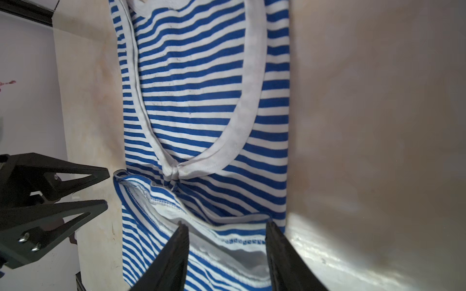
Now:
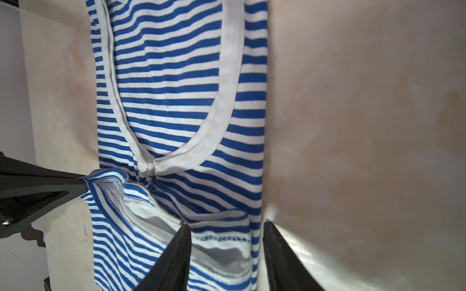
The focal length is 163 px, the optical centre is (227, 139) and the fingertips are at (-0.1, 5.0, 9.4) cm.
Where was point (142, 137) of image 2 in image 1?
[166, 142]
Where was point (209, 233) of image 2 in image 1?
[234, 236]
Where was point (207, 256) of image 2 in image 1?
[231, 258]
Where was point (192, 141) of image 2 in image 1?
[214, 147]
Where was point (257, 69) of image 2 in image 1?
[280, 76]
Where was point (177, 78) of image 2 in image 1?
[199, 86]
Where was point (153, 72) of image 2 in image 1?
[175, 81]
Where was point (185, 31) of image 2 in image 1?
[206, 41]
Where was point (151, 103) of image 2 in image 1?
[174, 110]
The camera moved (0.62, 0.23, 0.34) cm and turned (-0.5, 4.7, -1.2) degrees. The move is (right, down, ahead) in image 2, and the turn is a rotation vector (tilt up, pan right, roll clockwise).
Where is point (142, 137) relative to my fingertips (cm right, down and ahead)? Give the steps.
In image 1: (166, 142)
Lens distortion: small
With the camera's turn undone = (166, 142) rotated by (0.5, -4.7, 1.2) degrees = (150, 139)
Shift in x = 150 - 142 = 8 px, too small to triangulate
Estimated depth ≈ 15.8 cm
Right of the camera = (x - centre x) × depth / focal length = (142 - 227) × 15.8 / 163 = -8.2 cm
Down from the camera = (y - centre y) × depth / focal length = (137 - 139) × 15.8 / 163 = -0.2 cm
Offset = (right, down, depth) - fingertips = (-8.2, -0.2, 15.8) - (-0.1, 5.0, 9.4) = (-8.1, -5.2, 6.4) cm
Between the fingers? no
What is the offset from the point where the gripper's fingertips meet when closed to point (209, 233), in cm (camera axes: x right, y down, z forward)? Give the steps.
In image 1: (234, 236)
Lens distortion: small
With the camera's turn undone = (234, 236) rotated by (0.5, -4.7, 1.2) degrees = (219, 234)
Shift in x = 219 - 209 = 10 px
Pixels from centre = 219 - 227 = -8 px
Depth = (focal length × move right - pixels from centre × move ahead) / shift = (163 × 0.62 - (-8) × 0.34) / 10 = (101.06 - (-2.72)) / 10 = 103.78 / 10 = 10.4 cm
Right of the camera ≈ -1.1 cm
Down from the camera ≈ 5.7 cm
Offset = (right, down, depth) - fingertips = (-1.1, 5.7, 10.4) - (-0.1, 5.0, 9.4) = (-1.0, 0.7, 1.0) cm
Between the fingers? maybe
